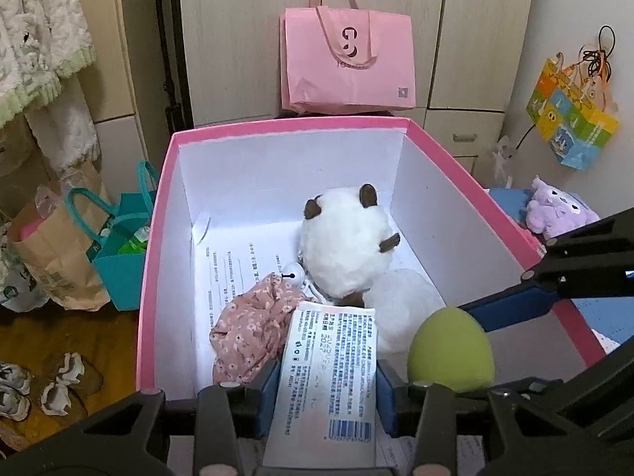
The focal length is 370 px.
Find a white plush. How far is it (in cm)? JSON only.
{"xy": [341, 240], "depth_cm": 25.5}
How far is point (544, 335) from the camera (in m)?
0.18
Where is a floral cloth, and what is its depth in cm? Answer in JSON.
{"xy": [249, 335], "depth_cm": 21.1}
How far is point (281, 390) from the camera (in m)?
0.14
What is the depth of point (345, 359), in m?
0.15
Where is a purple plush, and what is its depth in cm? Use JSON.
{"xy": [556, 211], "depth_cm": 34.8}
